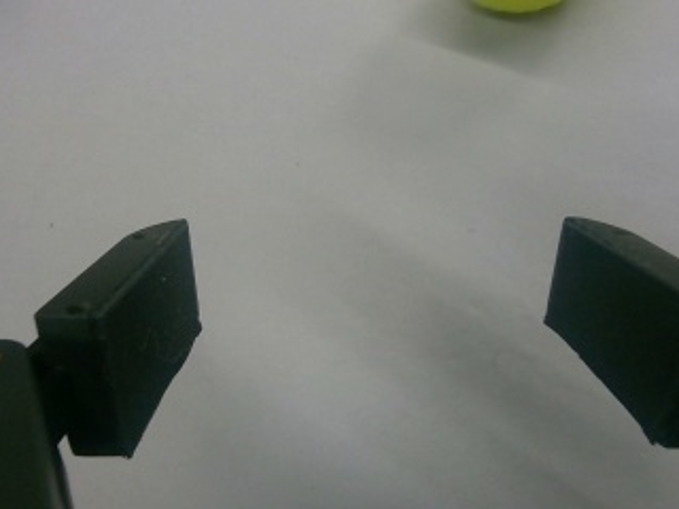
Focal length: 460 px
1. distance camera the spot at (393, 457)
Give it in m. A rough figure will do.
Maybe 0.13 meters.
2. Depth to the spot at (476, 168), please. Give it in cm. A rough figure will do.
I'd say 16 centimeters.
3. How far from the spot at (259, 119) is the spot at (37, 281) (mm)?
roughly 114 millimeters
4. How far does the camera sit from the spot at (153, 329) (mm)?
It's about 80 millimeters away.
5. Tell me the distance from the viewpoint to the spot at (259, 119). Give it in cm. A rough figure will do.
It's roughly 20 centimeters from the lens.
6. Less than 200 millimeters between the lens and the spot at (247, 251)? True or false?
True
